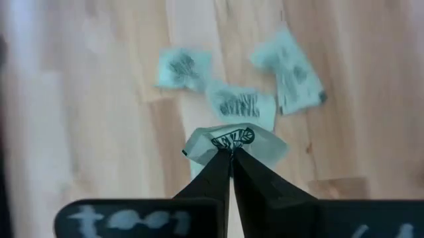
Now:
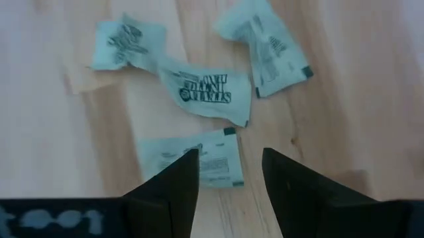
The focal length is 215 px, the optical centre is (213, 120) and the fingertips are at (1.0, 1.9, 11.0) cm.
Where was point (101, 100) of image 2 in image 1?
[163, 110]
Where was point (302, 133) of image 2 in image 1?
[316, 145]
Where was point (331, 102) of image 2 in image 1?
[342, 121]
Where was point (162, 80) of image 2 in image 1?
[207, 97]
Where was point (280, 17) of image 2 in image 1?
[302, 49]
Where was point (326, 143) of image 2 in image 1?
[336, 154]
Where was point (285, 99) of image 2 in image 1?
[304, 116]
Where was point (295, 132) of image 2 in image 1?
[310, 144]
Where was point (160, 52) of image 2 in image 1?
[207, 76]
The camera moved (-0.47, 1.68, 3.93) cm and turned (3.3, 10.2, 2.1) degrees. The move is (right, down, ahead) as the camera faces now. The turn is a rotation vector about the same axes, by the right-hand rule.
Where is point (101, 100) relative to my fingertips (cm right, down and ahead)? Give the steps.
Same point in image 1: (163, 110)
Lens distortion: small
Corrected for the turn = (163, 110) rotated by (-3.3, -10.2, -2.1) degrees = (120, 125)
Disparity in y = 125 - 100 = 25 px
Pixels from centre = 125 - 120 = 5 px
Depth = (focal length · move down - pixels from centre · move ahead) / disparity = (215 · 1.68 - 5 · 3.93) / 25 = (361.2 - 19.65) / 25 = 341.55 / 25 = 13.7 cm
Right of the camera = (x - centre x) · depth / focal length = (101 - 213) · 13.7 / 215 = -7.1 cm
Down from the camera = (y - centre y) · depth / focal length = (100 - 120) · 13.7 / 215 = -1.3 cm
Offset = (right, down, depth) - fingertips = (-7.1, -1.3, 13.7) - (1.0, 1.9, 11.0) = (-8.1, -3.2, 2.7) cm
Between the fingers? no
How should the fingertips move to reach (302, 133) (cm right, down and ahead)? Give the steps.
Same point in image 1: (316, 145)
Lens distortion: small
Corrected for the turn = (316, 145) rotated by (-3.3, -10.2, -2.1) degrees = (274, 153)
Disparity in x = 274 - 302 = -28 px
Pixels from centre = 274 - 213 = 61 px
Depth = (focal length · move right - pixels from centre · move ahead) / disparity = (215 · (-0.47) - 61 · 3.93) / (-28) = (-101.05 - 239.73) / (-28) = -340.78 / (-28) = 12.2 cm
Right of the camera = (x - centre x) · depth / focal length = (302 - 213) · 12.2 / 215 = 5.1 cm
Down from the camera = (y - centre y) · depth / focal length = (133 - 120) · 12.2 / 215 = 0.7 cm
Offset = (right, down, depth) - fingertips = (5.1, 0.7, 12.2) - (1.0, 1.9, 11.0) = (4.1, -1.2, 1.2) cm
Between the fingers? no
